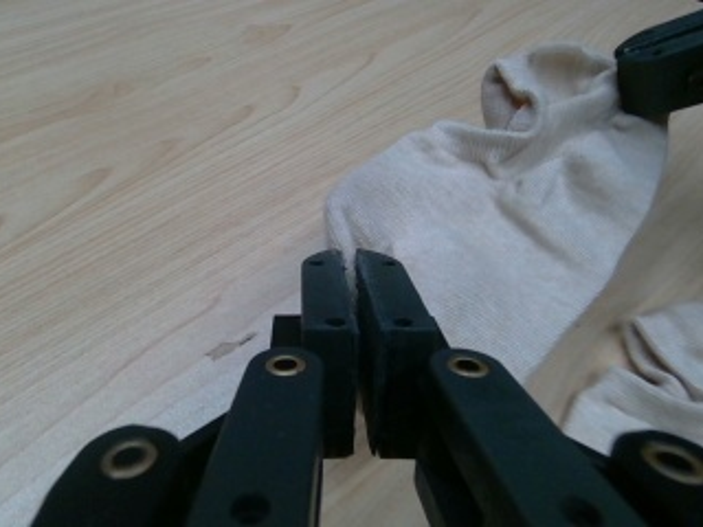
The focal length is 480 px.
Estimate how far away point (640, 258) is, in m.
0.205
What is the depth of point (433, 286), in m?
0.116
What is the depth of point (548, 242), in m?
0.129
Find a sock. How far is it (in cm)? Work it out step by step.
Location: (504, 205)
Edges: (435, 125), (609, 274)
Size in pixels = sqrt((609 - 435)^2 + (274 - 125)^2) = 229 px
Physical size: about 6.5 cm
Distance from the camera = focal length * physical size / size in pixels = 480 * 6.5 / 229 = 13.6 cm
